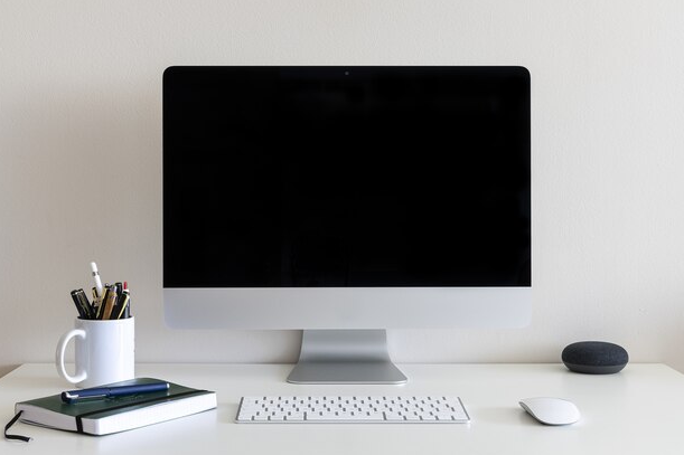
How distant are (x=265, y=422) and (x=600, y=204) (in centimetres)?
84

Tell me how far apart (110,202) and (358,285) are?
21.6 inches

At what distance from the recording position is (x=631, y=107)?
1586 mm

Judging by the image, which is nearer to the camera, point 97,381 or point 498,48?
point 97,381

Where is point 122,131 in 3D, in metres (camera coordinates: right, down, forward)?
(-0.43, -0.19, 1.58)

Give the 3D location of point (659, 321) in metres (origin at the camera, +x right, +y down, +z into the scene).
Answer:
(0.64, 0.19, 1.60)

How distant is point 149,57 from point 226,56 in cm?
15

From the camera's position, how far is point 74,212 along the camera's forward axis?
158 centimetres

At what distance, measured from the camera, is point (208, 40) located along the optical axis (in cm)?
157

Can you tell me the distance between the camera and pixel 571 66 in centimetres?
158

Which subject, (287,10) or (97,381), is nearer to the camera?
(97,381)

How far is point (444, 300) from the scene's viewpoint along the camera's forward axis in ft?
4.55

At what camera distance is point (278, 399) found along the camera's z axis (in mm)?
1202

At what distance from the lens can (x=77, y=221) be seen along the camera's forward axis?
1.58 m

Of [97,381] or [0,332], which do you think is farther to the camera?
[0,332]

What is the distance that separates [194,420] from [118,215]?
58cm

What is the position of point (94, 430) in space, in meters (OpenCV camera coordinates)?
(-0.33, 0.27, 1.05)

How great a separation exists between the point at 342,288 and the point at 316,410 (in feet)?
0.93

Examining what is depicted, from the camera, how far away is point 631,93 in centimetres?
158

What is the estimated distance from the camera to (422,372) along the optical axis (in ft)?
4.86

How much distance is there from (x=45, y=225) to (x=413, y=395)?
81 centimetres
